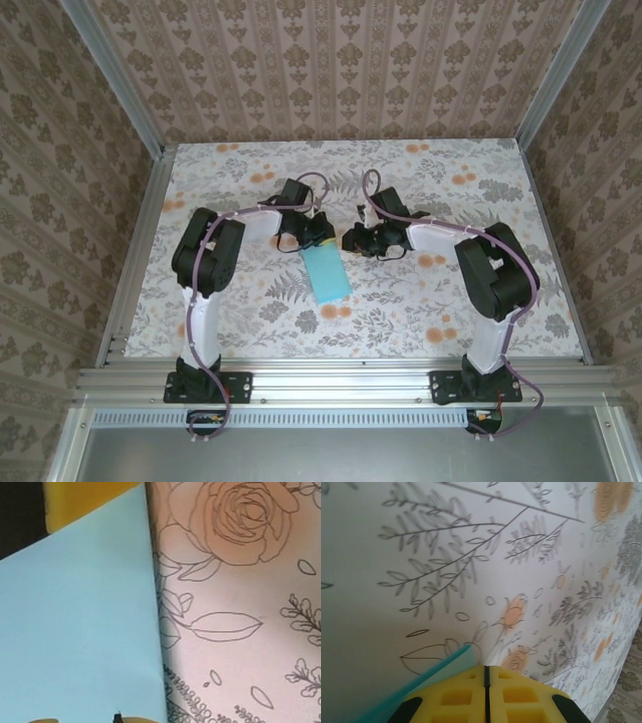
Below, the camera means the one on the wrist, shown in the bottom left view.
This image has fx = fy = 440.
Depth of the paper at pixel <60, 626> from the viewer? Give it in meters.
0.16 m.
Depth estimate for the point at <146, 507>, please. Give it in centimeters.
13 cm.
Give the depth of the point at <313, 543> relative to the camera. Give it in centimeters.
11 cm.
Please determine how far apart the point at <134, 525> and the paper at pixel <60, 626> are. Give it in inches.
2 in.
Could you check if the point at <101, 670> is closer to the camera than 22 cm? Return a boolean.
True
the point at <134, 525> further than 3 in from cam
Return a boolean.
True
